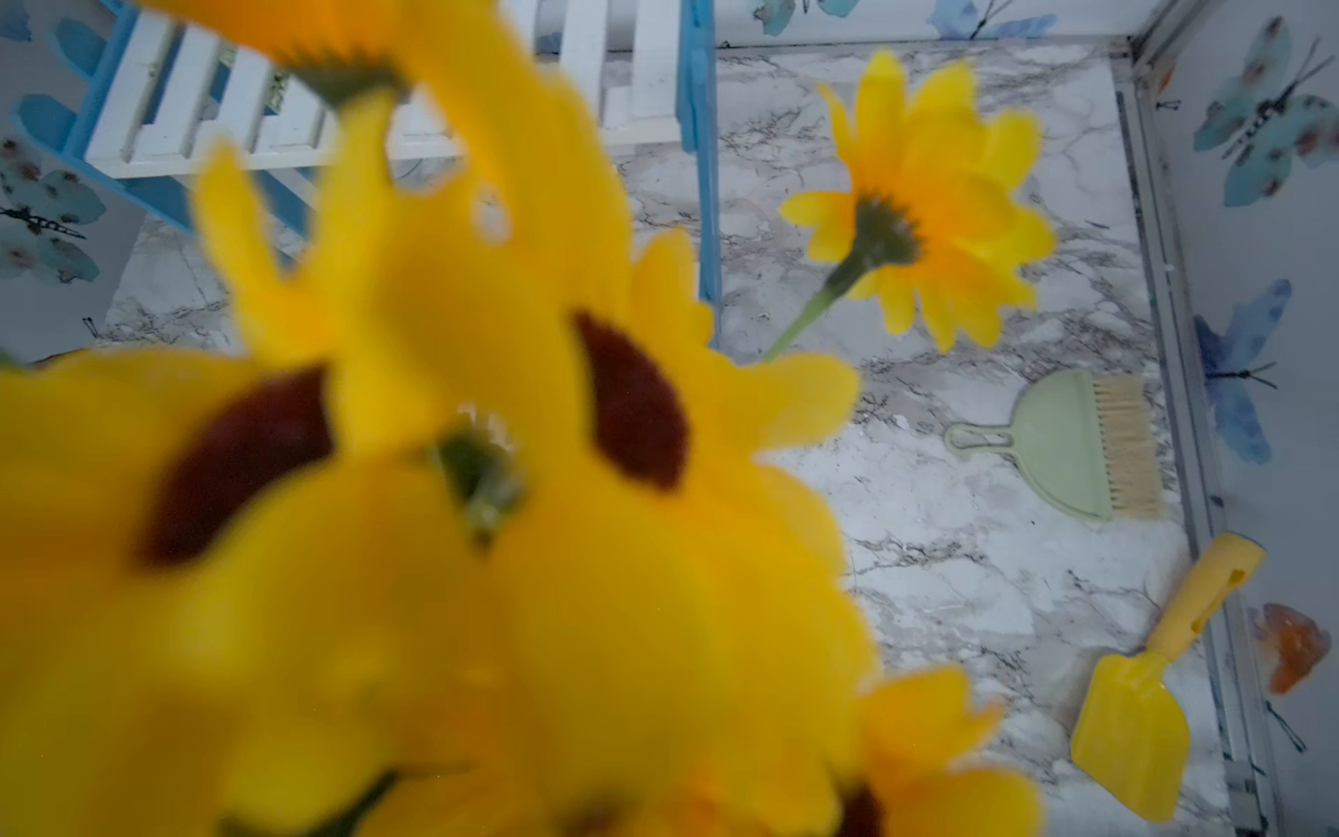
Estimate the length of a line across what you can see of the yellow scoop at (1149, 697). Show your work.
Physical span ~ 17.3 cm
Edges: (1115, 795), (1199, 558)
Span in pixels = sqrt((1199 - 1115)**2 + (795 - 558)**2) = 251 px
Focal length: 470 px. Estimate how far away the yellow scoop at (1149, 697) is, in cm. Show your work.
Distance = focal length * physical span / span in pixels = 470 * 17.3 / 251 = 32.4 cm
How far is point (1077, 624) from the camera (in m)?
0.363
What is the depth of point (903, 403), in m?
0.420
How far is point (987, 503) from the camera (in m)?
0.392
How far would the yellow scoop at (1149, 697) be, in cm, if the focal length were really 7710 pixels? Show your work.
Distance = focal length * physical span / span in pixels = 7710 * 17.3 / 251 = 531.4 cm
